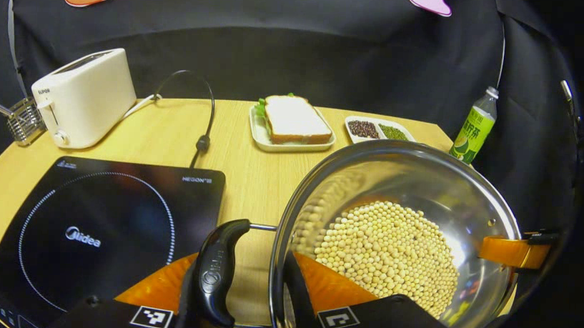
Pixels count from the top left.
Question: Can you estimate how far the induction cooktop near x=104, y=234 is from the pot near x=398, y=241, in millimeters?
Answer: 300 millimeters.

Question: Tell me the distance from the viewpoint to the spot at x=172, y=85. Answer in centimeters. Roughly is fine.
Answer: 53 centimeters.

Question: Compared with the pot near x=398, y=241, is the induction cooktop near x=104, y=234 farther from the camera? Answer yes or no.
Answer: No.

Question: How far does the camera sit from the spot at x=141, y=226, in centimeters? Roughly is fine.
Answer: 18 centimeters.

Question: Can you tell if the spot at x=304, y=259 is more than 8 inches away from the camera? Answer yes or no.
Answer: No.

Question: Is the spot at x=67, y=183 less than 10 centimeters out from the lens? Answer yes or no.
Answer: No.

